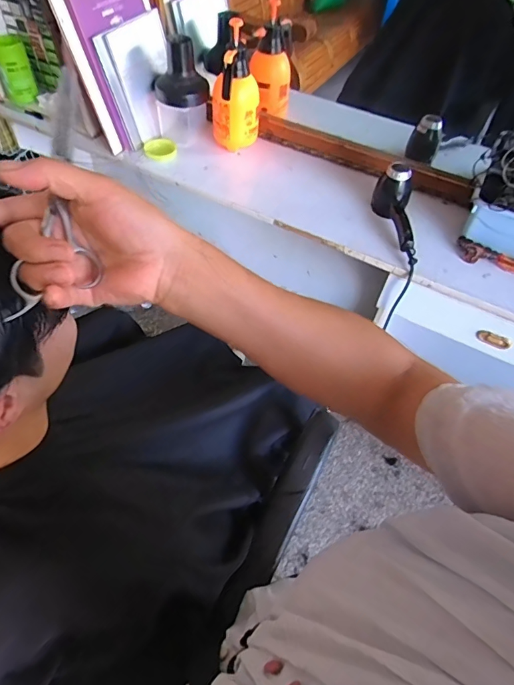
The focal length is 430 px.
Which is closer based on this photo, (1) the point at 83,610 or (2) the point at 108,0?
(1) the point at 83,610

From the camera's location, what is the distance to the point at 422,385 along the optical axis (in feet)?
1.059

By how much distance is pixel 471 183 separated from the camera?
105.1 centimetres

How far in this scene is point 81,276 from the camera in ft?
0.904

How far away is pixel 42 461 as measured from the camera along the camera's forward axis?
1.396ft

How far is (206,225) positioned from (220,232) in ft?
0.196

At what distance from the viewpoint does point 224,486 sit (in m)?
0.677

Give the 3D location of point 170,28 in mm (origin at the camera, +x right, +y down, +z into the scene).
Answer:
(-256, -928, 1231)

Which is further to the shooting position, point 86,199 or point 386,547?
point 386,547

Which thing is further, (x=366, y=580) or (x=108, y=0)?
(x=108, y=0)

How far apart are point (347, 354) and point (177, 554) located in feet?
1.011

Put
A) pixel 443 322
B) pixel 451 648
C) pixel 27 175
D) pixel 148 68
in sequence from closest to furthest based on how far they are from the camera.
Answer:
pixel 451 648 → pixel 27 175 → pixel 443 322 → pixel 148 68

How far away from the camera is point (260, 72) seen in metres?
1.243

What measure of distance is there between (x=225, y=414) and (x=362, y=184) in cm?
77.0

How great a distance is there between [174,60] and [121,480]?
110.7 centimetres

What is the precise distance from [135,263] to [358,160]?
1.084 metres

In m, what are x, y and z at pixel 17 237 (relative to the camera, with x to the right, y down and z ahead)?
(-0.142, -0.063, 0.249)

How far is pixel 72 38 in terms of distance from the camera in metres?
0.999

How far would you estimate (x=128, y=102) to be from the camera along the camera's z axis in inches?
44.59

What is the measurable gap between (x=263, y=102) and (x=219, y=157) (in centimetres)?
22.4

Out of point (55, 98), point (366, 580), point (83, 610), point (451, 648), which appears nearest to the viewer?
point (451, 648)

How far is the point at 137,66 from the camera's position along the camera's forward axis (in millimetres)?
1123

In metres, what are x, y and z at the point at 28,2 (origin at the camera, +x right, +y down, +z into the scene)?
(-0.629, -0.938, 1.139)
